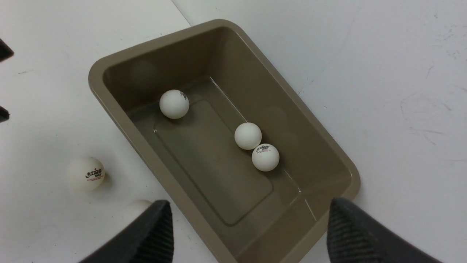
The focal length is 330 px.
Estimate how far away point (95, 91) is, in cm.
34.7
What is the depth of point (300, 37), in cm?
42.7
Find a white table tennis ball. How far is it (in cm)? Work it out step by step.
Pixel: (174, 103)
Edge pixels: (161, 111), (187, 97)
Apparent size = √((187 - 161)² + (111 - 97)²) = 30 px
True size ≈ 3.9 cm
Distance = focal length · true size / apparent size = 330 · 3.9 / 30 = 42.9 cm
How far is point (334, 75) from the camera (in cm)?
41.7
